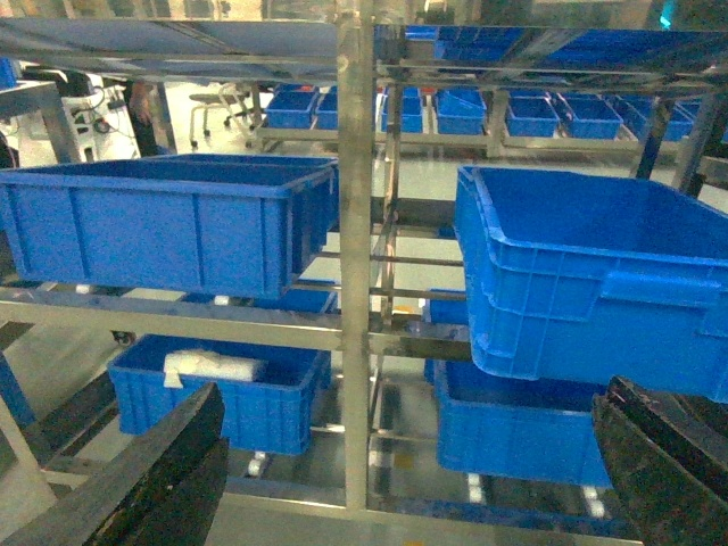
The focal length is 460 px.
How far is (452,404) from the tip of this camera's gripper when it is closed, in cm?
80.3

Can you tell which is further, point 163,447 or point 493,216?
point 493,216

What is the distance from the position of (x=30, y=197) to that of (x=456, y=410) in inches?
30.72

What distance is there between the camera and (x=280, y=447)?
0.942 meters

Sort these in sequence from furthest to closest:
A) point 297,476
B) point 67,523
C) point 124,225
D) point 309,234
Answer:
point 297,476 → point 309,234 → point 124,225 → point 67,523

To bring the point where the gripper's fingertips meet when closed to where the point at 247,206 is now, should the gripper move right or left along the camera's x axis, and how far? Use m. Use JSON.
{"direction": "left", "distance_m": 0.185}

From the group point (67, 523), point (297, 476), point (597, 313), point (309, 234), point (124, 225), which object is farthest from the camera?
point (297, 476)

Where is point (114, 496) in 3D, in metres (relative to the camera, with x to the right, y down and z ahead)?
(-0.038, 0.031, 0.066)

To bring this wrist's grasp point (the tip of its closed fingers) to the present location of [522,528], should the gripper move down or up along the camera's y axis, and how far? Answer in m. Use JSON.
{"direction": "down", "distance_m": 0.411}

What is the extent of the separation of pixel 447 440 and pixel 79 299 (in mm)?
688

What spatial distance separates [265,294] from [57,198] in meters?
0.333

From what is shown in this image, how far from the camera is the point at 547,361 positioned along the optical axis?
503 millimetres

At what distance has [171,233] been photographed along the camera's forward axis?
0.669 m

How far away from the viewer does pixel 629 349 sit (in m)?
0.484

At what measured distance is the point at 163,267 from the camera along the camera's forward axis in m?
0.693

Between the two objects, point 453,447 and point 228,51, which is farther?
point 453,447

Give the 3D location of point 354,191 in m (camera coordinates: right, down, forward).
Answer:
(-0.024, -0.109, 0.537)

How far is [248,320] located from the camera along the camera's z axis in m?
0.657

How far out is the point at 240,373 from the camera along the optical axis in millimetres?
930

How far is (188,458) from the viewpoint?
0.270 ft

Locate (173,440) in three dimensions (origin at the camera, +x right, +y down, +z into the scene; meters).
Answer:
(-0.034, 0.026, 0.078)

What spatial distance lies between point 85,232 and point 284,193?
1.038 ft

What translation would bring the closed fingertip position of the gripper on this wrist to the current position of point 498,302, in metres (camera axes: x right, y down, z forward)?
(0.120, -0.005, 0.380)

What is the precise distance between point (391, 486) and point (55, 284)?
2.885 ft

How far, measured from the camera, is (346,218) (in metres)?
0.556

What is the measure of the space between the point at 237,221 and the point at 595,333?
0.478 meters

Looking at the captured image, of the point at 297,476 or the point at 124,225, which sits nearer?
the point at 124,225
